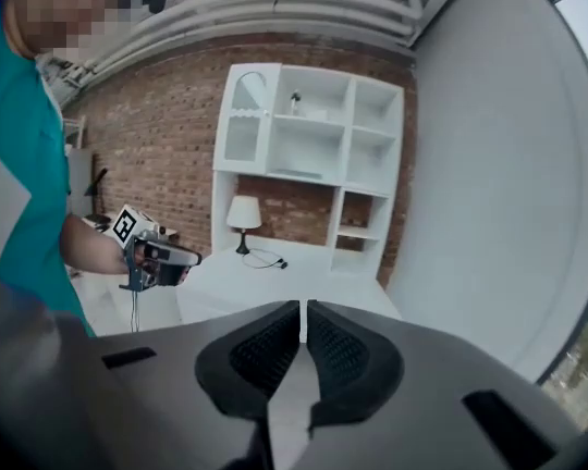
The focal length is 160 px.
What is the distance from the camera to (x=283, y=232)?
48.72 inches

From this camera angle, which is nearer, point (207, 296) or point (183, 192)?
point (207, 296)

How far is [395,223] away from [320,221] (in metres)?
0.596

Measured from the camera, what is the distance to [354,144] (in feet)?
3.080

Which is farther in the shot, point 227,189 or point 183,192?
point 183,192

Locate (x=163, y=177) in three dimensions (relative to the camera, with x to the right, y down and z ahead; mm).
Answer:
(-1145, -480, 1179)

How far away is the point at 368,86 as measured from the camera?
2.214 feet

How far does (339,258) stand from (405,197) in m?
0.701

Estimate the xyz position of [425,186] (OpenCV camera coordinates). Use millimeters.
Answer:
(890, -317, 901)

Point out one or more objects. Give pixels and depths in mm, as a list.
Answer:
- desk (277, 276): 878 mm

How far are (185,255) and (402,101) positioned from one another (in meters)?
1.204

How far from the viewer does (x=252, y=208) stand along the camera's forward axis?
0.961 m

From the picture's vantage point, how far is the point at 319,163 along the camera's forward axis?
101.1 cm

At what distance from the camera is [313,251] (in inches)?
45.48

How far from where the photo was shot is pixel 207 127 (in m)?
1.047

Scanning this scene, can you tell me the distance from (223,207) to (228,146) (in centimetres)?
38.6

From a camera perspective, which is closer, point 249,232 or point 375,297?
point 375,297

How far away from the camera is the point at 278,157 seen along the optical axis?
3.336 feet
